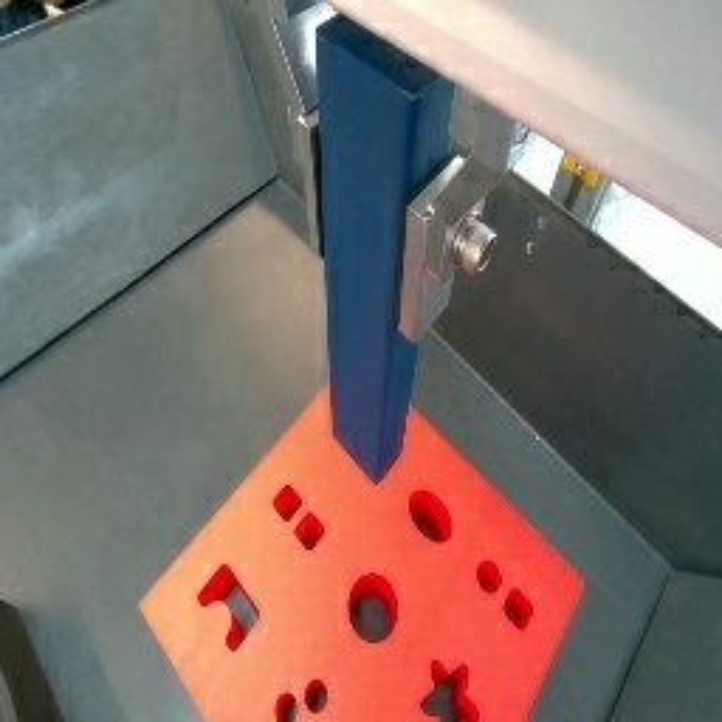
Checking: how far is the spot at 576,370 from my camera right now?
A: 38cm
B: 65cm
A

Checking: how far is the spot at 692,401 from my camera right now?
A: 21cm
B: 33cm
C: 82cm
D: 52cm
B

Checking: how far is the spot at 266,698 from my camera right now?
A: 17cm
B: 28cm
B

Checking: how far is the spot at 520,430 from my camera right now?
A: 43cm
B: 116cm
C: 26cm
D: 71cm
A

Checking: how far is the spot at 173,328 from my camera right now?
A: 47cm
B: 28cm
C: 78cm
A

